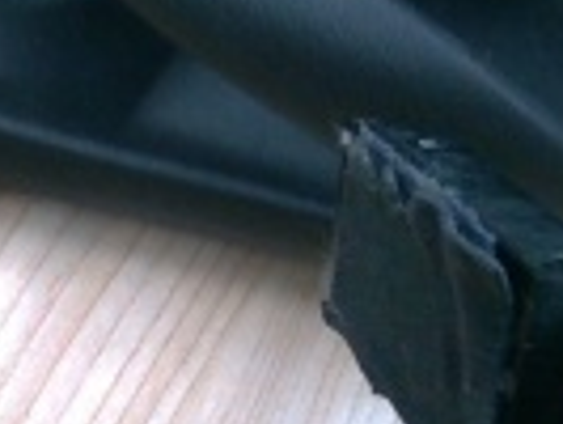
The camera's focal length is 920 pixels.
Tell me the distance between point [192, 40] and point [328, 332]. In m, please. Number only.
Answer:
0.09
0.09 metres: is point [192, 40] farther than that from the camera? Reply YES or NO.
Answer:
YES
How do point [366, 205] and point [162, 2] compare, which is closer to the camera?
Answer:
point [366, 205]
